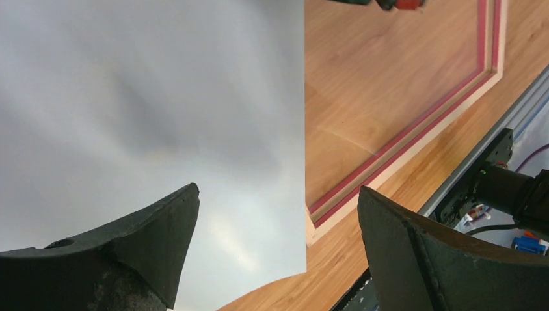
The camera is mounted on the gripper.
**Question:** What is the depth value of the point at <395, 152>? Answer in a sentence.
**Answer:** The point at <395, 152> lies at roughly 0.30 meters from the camera.

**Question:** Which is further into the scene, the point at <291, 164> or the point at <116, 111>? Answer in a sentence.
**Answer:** When the point at <291, 164> and the point at <116, 111> are compared by camera distance, the farther is the point at <291, 164>.

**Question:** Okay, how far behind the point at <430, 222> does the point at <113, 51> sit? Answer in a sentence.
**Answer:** The difference in camera distance, the point at <113, 51> minus the point at <430, 222>, is 0.06 meters.

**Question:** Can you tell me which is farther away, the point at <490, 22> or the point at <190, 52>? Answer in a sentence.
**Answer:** Of the point at <490, 22> and the point at <190, 52>, the more remote from the camera is the point at <490, 22>.

